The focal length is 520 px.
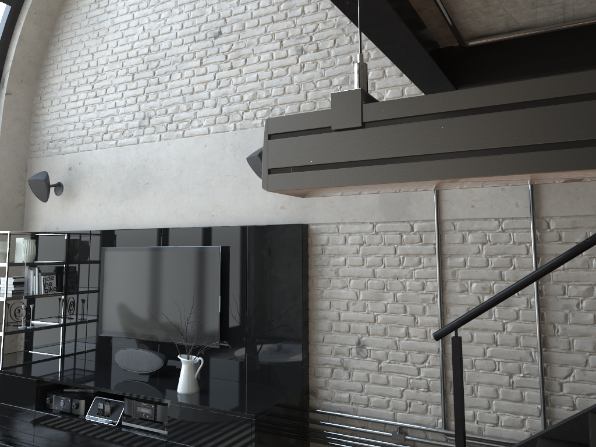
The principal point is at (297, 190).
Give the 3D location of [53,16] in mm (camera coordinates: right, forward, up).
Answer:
(-2600, 5484, 1847)

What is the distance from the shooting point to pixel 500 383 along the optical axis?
122 inches

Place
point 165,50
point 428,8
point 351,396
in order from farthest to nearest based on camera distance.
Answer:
point 165,50 > point 351,396 > point 428,8

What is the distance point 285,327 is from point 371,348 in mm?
634

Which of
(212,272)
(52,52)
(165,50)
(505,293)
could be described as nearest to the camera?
(505,293)

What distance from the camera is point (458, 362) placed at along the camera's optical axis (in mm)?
2336

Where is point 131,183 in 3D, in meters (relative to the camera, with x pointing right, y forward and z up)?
(-1.53, 4.73, 0.06)

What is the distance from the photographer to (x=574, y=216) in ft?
9.84

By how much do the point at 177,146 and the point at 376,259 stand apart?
2051 millimetres

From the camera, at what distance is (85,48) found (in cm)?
525

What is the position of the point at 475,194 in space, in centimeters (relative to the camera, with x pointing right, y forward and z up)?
(113, 327, -3)

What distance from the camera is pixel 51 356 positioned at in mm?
4773

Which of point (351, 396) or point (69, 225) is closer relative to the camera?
point (351, 396)

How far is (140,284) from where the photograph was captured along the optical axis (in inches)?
171

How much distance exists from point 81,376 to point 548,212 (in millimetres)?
3602

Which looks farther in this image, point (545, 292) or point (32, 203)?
point (32, 203)

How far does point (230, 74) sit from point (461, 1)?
104 inches

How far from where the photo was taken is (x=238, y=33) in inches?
170

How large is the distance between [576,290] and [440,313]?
788 mm

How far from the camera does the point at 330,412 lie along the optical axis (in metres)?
3.55

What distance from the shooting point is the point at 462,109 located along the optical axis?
68 cm

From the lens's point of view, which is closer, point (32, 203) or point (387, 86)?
point (387, 86)

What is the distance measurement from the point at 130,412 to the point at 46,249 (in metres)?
2.19
